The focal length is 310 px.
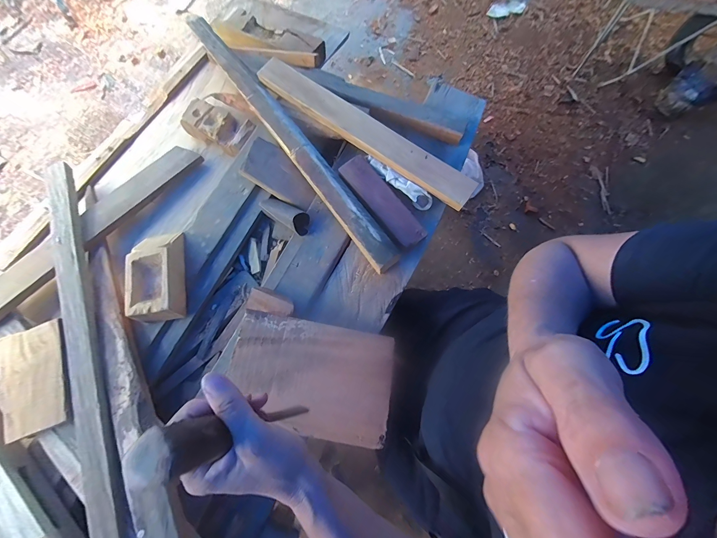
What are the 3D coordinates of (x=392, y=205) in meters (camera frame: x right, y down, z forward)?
(0.056, -0.106, 0.516)

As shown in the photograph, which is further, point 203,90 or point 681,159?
point 681,159

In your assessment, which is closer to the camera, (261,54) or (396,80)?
(261,54)

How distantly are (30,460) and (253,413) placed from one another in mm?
460

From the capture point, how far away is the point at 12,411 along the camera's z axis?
0.427 metres

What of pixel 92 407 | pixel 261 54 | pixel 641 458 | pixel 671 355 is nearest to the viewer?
pixel 641 458

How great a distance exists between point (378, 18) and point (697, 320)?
1999 millimetres

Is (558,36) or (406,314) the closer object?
(406,314)

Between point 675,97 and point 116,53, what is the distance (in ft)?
8.837

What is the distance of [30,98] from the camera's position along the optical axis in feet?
5.123

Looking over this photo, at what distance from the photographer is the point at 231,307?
53.0 cm

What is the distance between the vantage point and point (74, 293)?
1.558 feet

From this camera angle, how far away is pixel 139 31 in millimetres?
1681

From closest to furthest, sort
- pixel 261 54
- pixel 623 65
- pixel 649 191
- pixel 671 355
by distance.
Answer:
pixel 671 355 < pixel 261 54 < pixel 649 191 < pixel 623 65

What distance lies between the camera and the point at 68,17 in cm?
172.4

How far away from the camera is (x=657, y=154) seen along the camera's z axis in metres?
1.326

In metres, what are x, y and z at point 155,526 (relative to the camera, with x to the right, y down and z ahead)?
(-0.246, 0.312, 0.372)

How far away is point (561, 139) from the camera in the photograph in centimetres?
136.3

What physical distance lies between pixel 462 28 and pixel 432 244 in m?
1.233

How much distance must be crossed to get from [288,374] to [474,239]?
1.011 meters

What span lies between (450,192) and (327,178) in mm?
201

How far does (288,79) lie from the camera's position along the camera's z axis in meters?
0.559

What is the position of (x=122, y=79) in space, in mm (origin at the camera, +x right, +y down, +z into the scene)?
(-1200, -963, 1563)
